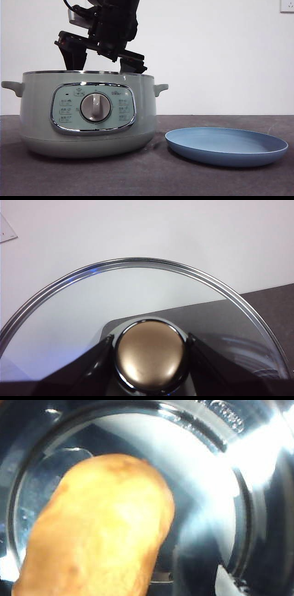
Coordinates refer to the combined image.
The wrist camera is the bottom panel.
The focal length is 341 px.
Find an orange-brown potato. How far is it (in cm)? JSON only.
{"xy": [96, 556], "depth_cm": 12.4}
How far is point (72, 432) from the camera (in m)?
0.21
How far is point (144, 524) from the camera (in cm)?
12.6
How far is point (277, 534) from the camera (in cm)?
17.6
